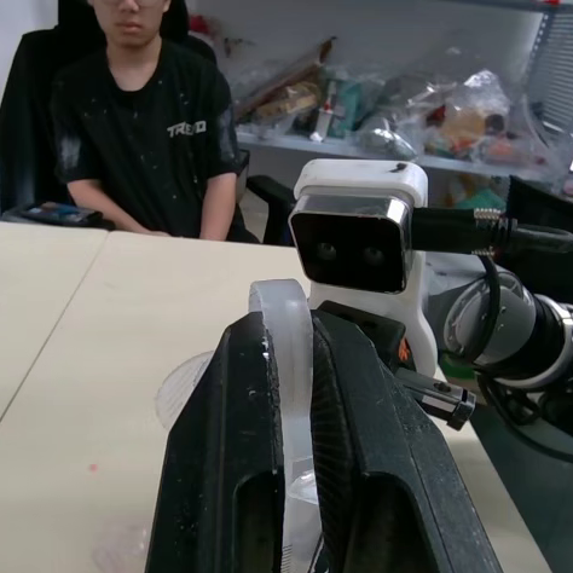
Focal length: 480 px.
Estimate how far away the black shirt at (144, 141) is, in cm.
103.5
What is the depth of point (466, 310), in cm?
25.4
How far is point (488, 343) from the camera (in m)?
0.27
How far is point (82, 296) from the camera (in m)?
0.50
